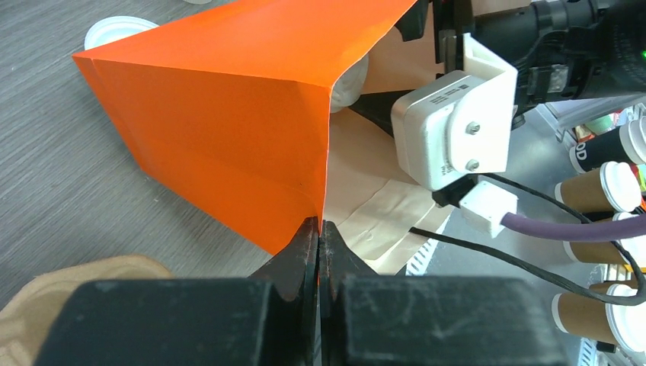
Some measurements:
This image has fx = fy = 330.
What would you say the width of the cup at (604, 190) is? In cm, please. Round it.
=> 8
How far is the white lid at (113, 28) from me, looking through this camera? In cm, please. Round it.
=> 33
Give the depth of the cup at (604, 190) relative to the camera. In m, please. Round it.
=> 0.56
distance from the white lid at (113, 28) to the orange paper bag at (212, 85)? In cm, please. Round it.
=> 28
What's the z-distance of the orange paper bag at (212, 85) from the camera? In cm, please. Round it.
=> 14
